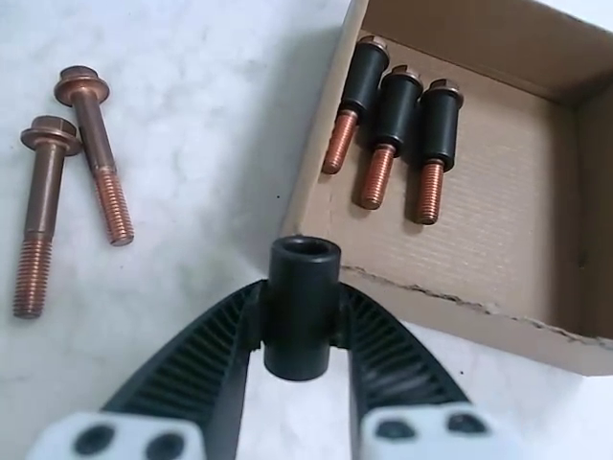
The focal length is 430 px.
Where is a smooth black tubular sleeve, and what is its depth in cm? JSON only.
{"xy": [304, 274], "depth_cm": 11.4}
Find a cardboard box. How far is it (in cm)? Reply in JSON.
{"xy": [517, 200], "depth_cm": 21.5}
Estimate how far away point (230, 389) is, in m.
0.093
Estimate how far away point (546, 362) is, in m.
0.186
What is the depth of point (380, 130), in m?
0.195
